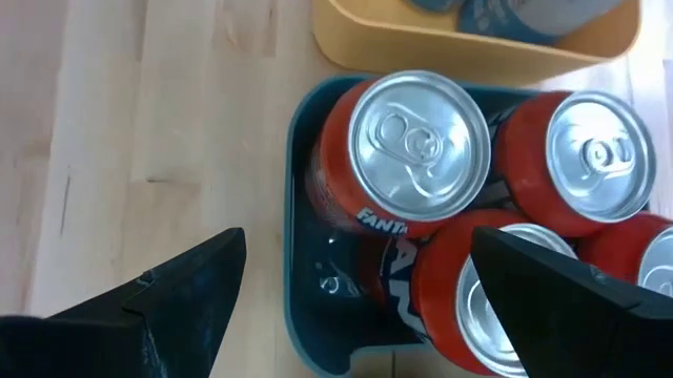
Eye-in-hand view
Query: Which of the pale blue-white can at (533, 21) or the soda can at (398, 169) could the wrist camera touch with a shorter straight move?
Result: The soda can.
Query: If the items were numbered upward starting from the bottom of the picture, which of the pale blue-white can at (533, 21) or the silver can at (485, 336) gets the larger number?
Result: The pale blue-white can.
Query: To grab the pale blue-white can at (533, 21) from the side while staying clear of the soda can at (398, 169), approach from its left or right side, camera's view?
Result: Right.
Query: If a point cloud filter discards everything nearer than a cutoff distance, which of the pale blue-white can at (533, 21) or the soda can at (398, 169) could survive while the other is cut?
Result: The pale blue-white can.
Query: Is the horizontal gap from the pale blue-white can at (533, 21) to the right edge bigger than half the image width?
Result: No.
